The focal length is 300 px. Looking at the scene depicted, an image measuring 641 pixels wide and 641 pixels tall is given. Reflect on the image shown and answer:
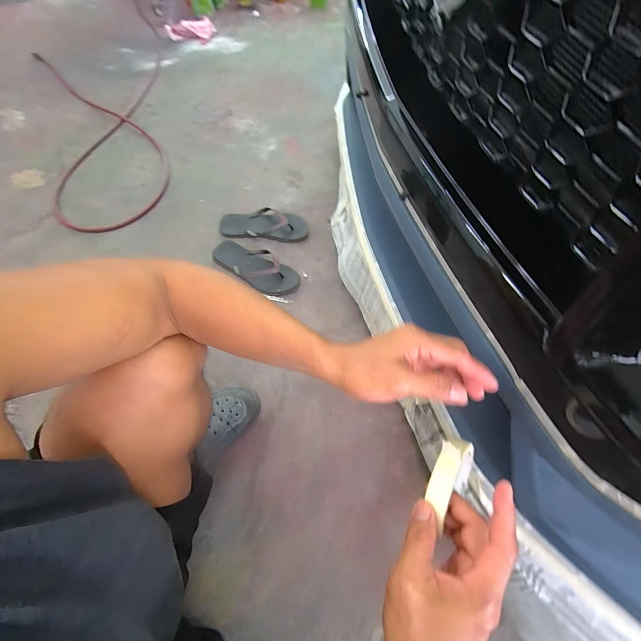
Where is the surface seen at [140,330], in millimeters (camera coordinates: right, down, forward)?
(-162, 9, 266)

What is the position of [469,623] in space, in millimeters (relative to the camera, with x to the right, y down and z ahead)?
(104, 210, 206)

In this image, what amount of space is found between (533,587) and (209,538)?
538 mm

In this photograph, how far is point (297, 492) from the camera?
60.3 centimetres

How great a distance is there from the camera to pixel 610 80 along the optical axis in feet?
0.657

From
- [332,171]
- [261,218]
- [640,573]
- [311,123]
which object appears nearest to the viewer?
[640,573]

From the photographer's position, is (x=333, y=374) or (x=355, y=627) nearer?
(x=333, y=374)

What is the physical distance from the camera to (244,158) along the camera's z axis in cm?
104.8

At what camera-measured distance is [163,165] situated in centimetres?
103.8

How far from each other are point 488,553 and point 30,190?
1492mm

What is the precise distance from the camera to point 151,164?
41.09 inches

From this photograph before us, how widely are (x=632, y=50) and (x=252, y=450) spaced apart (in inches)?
28.87

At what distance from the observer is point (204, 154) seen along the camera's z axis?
3.448ft

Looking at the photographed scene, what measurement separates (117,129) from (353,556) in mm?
1504

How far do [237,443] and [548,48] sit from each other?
0.738m

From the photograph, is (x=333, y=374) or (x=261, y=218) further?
(x=261, y=218)

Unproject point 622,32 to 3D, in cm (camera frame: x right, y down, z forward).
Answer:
(19.1, -18.2, 18.7)

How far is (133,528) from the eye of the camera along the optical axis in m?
0.283

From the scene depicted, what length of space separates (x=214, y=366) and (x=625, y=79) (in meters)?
0.720

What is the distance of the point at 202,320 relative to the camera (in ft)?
1.048

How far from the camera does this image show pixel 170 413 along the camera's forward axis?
0.317 metres

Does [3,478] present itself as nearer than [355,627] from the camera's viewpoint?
Yes

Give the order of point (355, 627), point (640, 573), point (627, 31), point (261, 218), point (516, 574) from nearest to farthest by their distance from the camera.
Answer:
point (627, 31)
point (640, 573)
point (516, 574)
point (355, 627)
point (261, 218)
